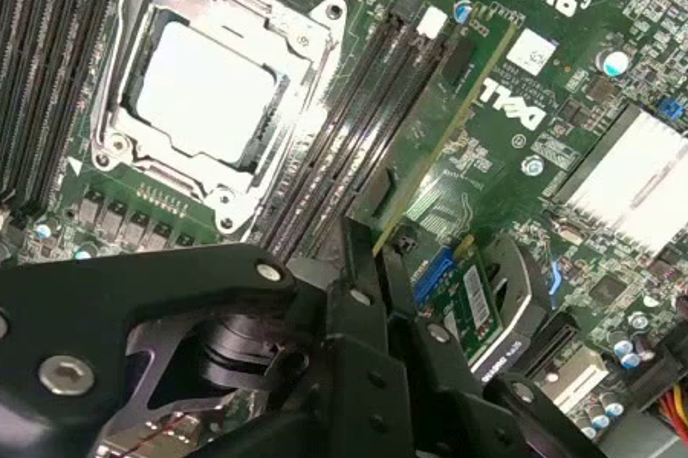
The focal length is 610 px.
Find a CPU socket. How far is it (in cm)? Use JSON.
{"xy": [217, 69], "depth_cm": 21.6}
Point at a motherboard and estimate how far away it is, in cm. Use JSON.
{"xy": [560, 115], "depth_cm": 21.9}
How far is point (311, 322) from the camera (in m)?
0.122
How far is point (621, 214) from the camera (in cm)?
22.0
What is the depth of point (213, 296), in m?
0.100
